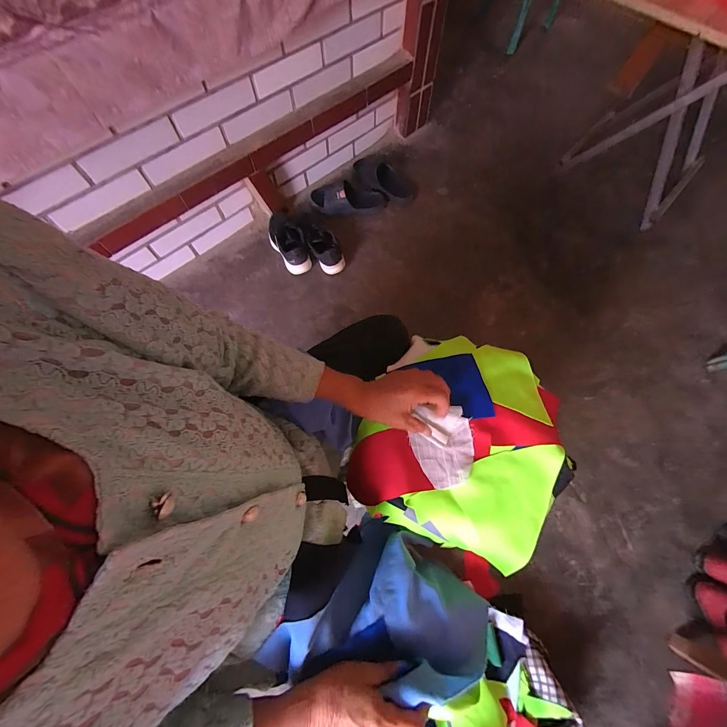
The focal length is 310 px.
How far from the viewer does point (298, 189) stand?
120.0cm

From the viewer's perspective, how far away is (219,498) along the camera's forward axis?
24.2 centimetres

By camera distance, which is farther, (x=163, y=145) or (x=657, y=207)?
(x=657, y=207)

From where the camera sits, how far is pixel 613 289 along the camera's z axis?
108.0cm

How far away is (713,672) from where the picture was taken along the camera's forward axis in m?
0.65

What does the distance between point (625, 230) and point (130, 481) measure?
5.174 ft

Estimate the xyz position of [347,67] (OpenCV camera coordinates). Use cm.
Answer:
(-5.1, -93.3, 98.8)

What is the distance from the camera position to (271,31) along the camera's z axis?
0.75 metres

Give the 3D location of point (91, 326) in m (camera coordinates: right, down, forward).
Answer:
(-0.172, -0.024, 0.198)

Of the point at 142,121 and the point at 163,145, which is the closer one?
the point at 142,121

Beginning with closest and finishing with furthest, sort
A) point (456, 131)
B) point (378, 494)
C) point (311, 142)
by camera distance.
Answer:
point (378, 494) < point (311, 142) < point (456, 131)

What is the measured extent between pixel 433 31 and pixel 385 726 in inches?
65.95

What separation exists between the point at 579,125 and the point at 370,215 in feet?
3.78

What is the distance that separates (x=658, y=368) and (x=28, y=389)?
1.35m

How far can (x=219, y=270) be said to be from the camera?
3.538ft

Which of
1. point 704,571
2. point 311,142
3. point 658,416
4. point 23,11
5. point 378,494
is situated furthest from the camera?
point 311,142

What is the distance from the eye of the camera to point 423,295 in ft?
3.39

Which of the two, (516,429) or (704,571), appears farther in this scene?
(704,571)

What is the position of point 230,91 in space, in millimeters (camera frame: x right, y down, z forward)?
(-344, -702, 810)

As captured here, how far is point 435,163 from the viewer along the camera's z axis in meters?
1.27

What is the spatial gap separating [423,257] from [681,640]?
1.20m

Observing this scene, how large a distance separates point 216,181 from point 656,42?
1.76 meters

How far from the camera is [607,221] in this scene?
1.17 meters
